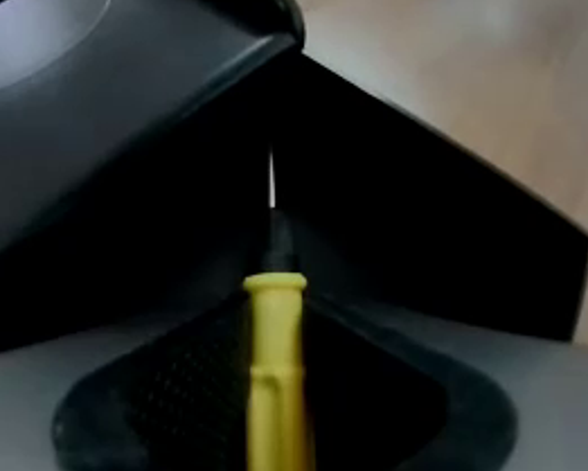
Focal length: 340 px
Hey, which is nearer the camera, the spot at (37, 179) or the screwdriver at pixel (275, 422)?
(A) the screwdriver at pixel (275, 422) (B) the spot at (37, 179)
B
From the camera, how far is the spot at (55, 86)?
(A) 25.7 cm (B) 7.8 cm (C) 14.2 cm
B
Depth reading at the spot at (34, 104)?
(A) 16.6 cm (B) 7.6 cm
B
Say whether the spot at (248, 46) sits closer to the lens than the spot at (517, 82) does.
(A) Yes (B) No
A
Camera distance of the spot at (185, 19)?
(A) 8.8 cm (B) 5.6 cm
A
